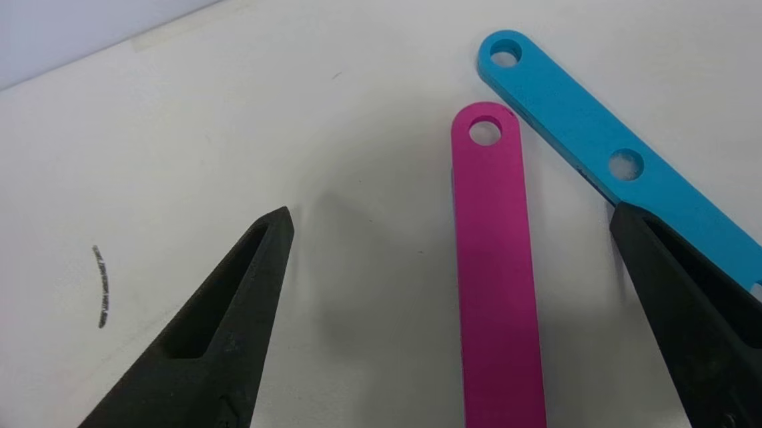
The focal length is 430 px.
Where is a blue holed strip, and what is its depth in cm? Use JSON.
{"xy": [541, 92], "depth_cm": 13.6}
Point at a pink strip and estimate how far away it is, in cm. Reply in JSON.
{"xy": [502, 371], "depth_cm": 11.2}
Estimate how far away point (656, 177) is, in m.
0.13
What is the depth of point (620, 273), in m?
0.12
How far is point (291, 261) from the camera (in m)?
0.14
